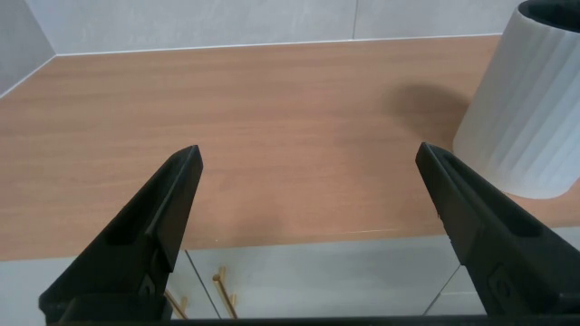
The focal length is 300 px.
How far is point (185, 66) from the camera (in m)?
0.678
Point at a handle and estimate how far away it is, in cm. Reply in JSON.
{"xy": [228, 300], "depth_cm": 46.2}
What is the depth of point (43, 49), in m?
0.706
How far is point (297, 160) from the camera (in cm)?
44.3
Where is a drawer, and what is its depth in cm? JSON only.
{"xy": [381, 277], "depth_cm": 45.9}
